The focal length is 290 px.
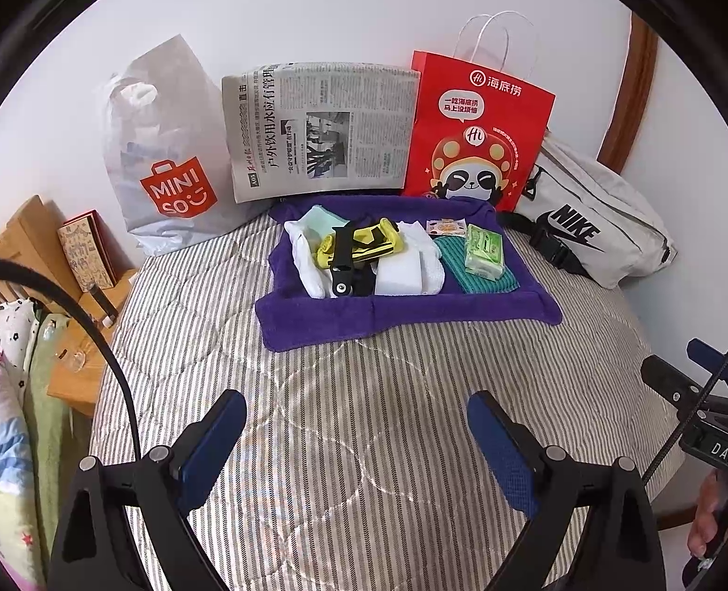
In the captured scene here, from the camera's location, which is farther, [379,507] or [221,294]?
[221,294]

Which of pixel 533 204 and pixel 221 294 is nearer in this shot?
pixel 221 294

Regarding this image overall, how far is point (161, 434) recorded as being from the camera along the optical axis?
217mm

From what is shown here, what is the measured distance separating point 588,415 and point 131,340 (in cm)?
59.9

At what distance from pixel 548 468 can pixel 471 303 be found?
276mm

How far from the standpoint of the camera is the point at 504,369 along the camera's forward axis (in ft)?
0.988

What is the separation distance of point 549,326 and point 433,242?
20.7 centimetres

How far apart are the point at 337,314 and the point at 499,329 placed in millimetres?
204

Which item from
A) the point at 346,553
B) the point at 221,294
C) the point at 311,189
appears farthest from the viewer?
the point at 311,189

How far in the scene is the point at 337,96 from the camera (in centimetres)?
32.6

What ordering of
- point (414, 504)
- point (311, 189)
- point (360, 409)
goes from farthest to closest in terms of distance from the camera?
point (311, 189), point (360, 409), point (414, 504)

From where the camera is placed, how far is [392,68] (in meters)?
0.304

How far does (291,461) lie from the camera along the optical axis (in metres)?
0.224

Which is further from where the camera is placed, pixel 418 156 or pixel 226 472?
pixel 418 156

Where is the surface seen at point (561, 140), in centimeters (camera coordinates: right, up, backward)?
(35.7, 28.7, -37.4)

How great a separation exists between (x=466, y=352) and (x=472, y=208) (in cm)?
26.7

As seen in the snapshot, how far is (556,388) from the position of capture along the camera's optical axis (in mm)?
287

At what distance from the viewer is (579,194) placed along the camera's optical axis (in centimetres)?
39.0

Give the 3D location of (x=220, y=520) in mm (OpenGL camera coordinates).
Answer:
(-129, -201, -175)

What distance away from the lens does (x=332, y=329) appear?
300 mm

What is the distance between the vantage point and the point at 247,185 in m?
0.332

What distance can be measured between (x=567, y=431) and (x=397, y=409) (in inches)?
8.44

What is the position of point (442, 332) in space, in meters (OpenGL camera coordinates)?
(0.091, -0.043, -0.326)
